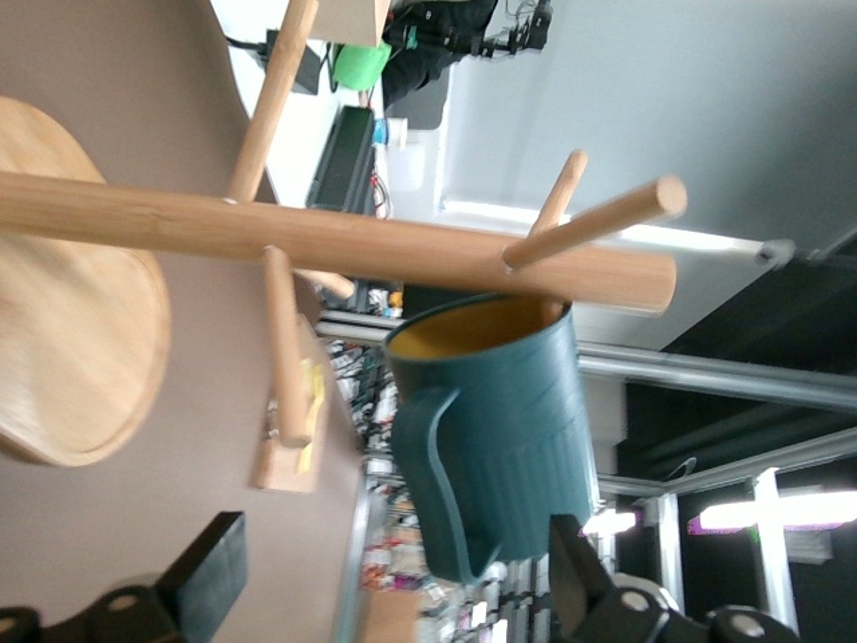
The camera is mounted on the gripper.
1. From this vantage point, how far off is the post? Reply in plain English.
Roughly 202 mm.
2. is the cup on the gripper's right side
yes
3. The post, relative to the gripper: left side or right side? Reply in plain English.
Left.
